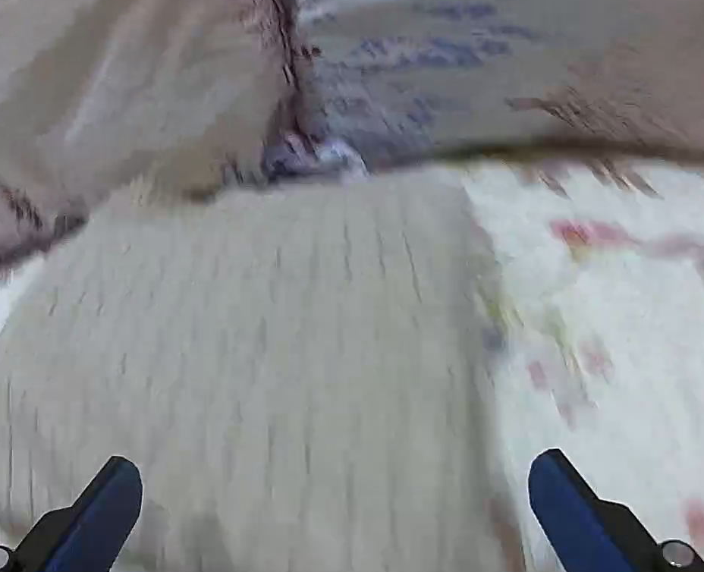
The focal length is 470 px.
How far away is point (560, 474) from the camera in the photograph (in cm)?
8.2

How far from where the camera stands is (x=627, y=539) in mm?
59

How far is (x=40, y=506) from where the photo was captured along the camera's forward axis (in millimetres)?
101

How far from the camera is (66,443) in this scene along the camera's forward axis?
0.114 meters

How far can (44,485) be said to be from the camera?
0.105 m

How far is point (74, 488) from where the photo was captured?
0.343 ft

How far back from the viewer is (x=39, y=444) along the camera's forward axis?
114 millimetres
